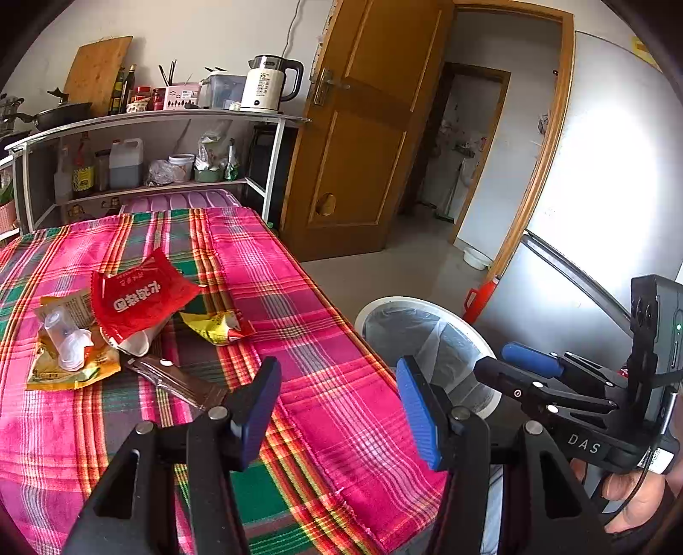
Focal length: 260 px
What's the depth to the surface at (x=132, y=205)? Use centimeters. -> It's about 81.3 cm away.
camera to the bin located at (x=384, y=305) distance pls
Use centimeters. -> I'd estimate 41.0 cm.
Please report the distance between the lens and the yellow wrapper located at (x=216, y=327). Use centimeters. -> Its depth is about 19.1 cm.
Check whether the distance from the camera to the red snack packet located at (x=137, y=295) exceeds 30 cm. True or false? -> False.
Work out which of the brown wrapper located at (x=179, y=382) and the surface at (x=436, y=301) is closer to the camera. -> The brown wrapper located at (x=179, y=382) is closer to the camera.
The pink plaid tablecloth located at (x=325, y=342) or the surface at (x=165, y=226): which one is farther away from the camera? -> the surface at (x=165, y=226)
